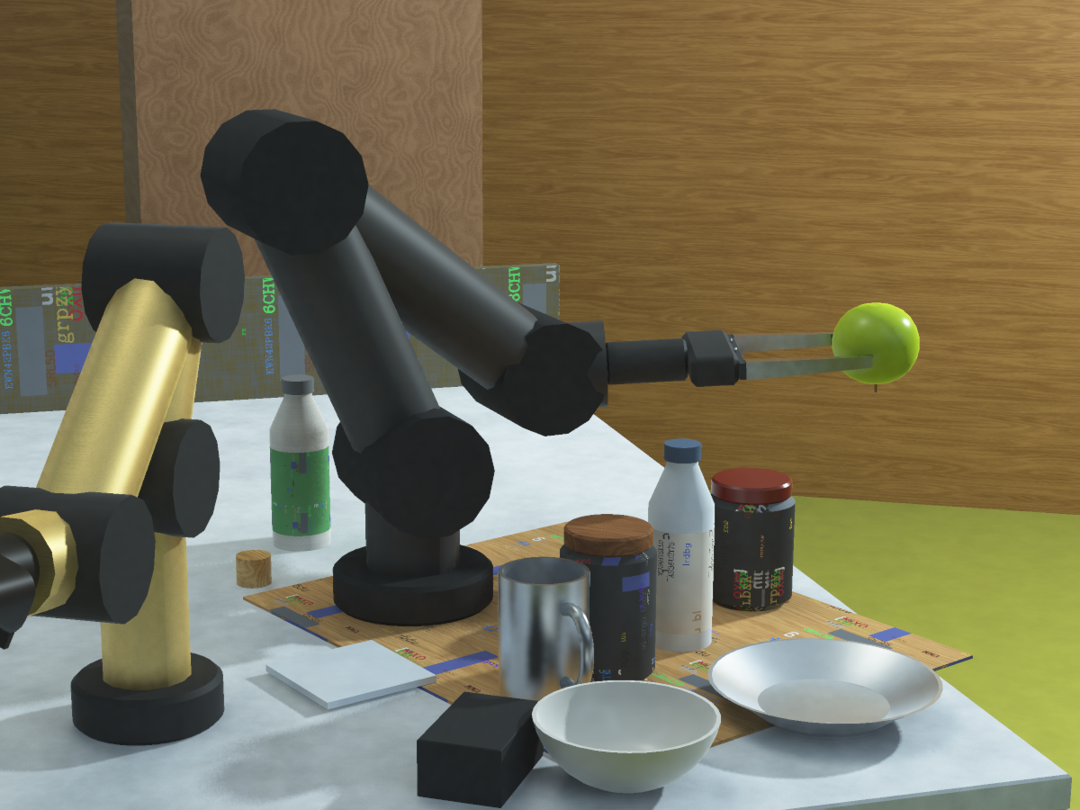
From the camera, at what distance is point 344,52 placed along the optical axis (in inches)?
109.66

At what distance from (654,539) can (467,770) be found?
336 mm

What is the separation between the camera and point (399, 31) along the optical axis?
9.187 feet

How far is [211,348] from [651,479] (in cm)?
64.0

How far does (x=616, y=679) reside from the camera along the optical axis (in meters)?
1.526

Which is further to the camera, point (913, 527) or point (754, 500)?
point (913, 527)

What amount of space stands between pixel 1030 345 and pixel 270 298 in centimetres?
221.6

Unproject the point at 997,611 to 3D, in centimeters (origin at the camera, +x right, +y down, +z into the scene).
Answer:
(84.5, 38.1, 364.9)

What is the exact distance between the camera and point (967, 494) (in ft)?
14.121

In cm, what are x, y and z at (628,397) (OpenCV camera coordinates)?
(19.9, -1.7, 443.1)

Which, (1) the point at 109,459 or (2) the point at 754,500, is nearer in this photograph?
(1) the point at 109,459

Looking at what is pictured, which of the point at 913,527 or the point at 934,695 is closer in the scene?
the point at 934,695

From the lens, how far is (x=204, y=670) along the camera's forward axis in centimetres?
147.9

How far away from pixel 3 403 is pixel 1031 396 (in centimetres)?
249.4

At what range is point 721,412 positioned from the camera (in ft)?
14.403

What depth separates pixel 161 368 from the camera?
138.6cm

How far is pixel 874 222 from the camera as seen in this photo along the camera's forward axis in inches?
166.05
